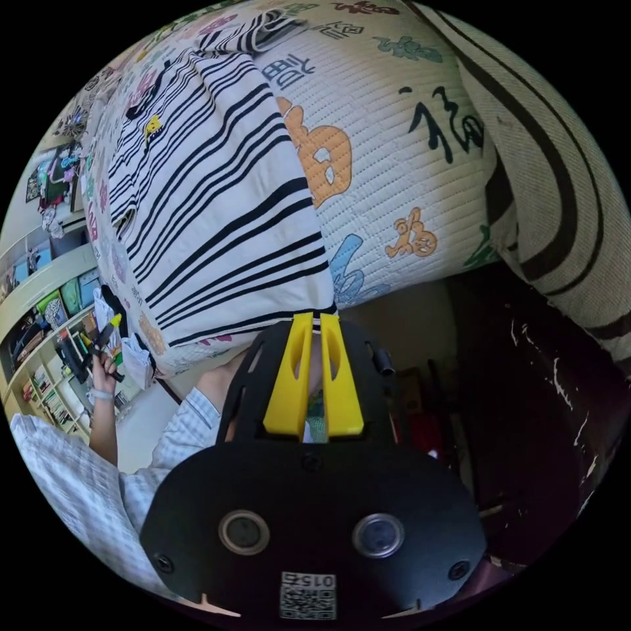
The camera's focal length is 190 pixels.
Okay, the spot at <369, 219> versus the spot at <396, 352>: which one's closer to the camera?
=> The spot at <369, 219> is in front.
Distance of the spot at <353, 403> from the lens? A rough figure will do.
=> About 7 cm.
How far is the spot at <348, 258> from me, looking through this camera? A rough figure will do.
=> The depth is 20 cm.
